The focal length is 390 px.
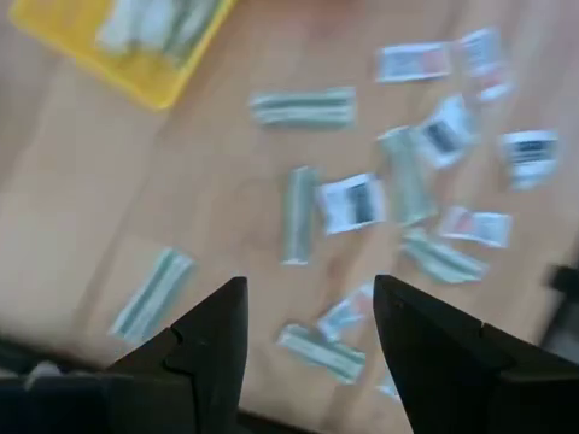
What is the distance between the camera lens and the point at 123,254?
31.8 cm

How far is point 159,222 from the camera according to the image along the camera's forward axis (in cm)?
32.2

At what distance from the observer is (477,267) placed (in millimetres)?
384

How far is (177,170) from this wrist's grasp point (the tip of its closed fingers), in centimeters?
24.1

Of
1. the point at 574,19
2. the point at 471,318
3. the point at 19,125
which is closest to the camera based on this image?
the point at 471,318

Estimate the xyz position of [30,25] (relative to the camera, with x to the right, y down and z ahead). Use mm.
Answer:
(-166, -123, 242)

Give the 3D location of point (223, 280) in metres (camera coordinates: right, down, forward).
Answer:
(-0.058, 0.055, 0.338)

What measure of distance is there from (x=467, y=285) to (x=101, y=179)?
13.65 inches

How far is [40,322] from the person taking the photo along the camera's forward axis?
309mm

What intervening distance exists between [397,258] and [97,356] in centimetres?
27.9

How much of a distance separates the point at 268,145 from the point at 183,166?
0.241 feet

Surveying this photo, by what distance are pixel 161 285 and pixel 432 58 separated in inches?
12.25

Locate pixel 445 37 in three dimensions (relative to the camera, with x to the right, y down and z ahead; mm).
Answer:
(140, -161, 356)

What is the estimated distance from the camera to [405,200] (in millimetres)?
363

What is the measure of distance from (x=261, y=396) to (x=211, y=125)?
24.5 centimetres

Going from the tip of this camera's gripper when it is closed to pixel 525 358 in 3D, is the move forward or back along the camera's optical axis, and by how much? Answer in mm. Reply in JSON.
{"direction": "back", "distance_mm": 48}

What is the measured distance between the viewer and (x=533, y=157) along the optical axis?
384 millimetres

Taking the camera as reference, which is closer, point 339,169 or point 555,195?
point 339,169

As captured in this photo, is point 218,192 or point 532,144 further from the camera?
point 532,144

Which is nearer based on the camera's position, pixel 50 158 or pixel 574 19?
pixel 50 158

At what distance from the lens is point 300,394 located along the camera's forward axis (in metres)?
0.361

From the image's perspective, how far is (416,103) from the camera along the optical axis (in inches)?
14.03

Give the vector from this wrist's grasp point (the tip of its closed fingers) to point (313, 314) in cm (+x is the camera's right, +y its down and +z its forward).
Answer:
(1.6, 6.8, 24.7)

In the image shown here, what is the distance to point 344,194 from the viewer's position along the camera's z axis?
13.77 inches

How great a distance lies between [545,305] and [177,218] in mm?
376

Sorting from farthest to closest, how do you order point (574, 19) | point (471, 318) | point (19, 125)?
point (574, 19) → point (19, 125) → point (471, 318)

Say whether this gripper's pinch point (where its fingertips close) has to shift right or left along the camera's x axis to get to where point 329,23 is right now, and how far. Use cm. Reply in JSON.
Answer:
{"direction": "right", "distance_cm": 2.9}
